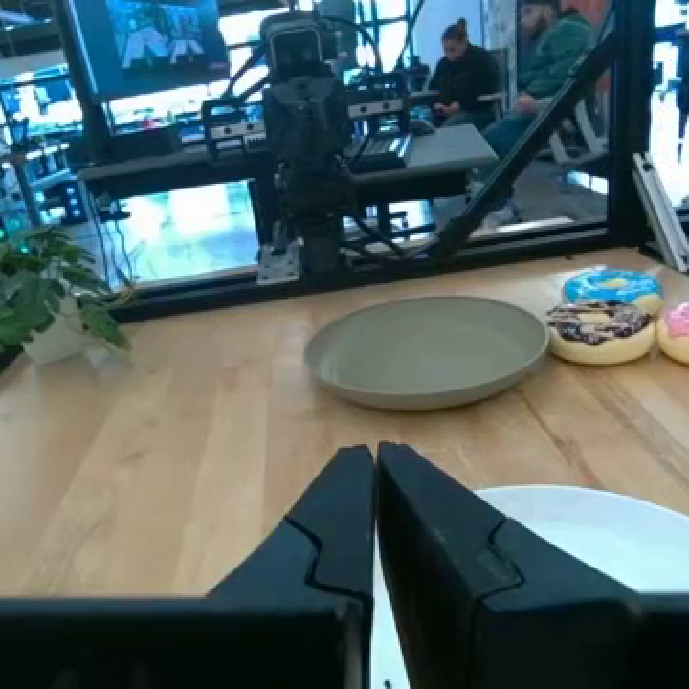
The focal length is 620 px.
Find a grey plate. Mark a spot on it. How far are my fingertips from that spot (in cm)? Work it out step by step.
Where the fingertips would meet: pixel (366, 458), depth ≈ 11.0 cm
Grey plate: pixel (427, 349), depth ≈ 54.0 cm
Ahead = object depth − fingertip depth = 54.0 − 11.0 = 43.0 cm
Right of the fingertips ≈ 9.3 cm
Down from the fingertips ≈ -2.0 cm
Distance = √(ahead² + right² + down²) = √(43.0² + 9.3² + (-2.0)²) = 44.0 cm
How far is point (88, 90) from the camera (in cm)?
110.3
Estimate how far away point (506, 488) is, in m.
0.33
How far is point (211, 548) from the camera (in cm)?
34.9
